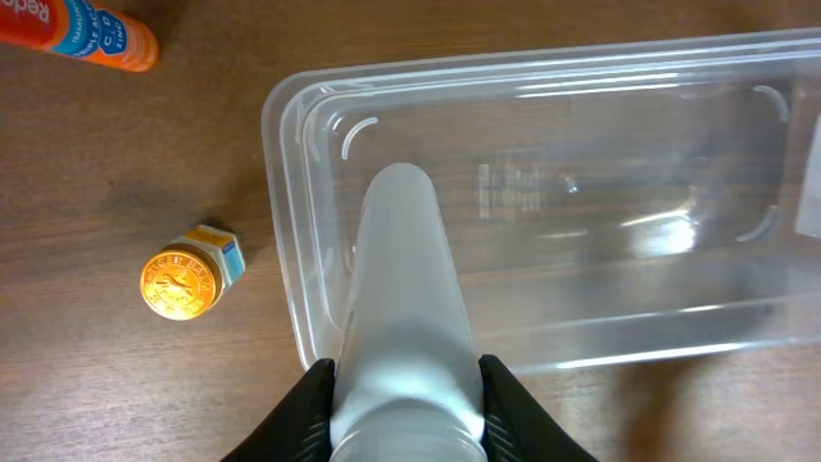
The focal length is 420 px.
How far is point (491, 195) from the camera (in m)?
0.26
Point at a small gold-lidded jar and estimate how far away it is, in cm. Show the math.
Pixel: (195, 268)
Edge pixels: (170, 243), (216, 301)
Size in pixels = √((216 − 170)² + (301 − 243)²) = 74 px
Physical size ≈ 3.8 cm
Distance = focal length × physical size ÷ size in pixels = 420 × 3.8 ÷ 74 = 21.6 cm
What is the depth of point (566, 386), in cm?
30.3
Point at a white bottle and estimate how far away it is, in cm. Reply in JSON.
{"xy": [406, 417], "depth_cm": 7.5}
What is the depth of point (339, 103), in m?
0.24
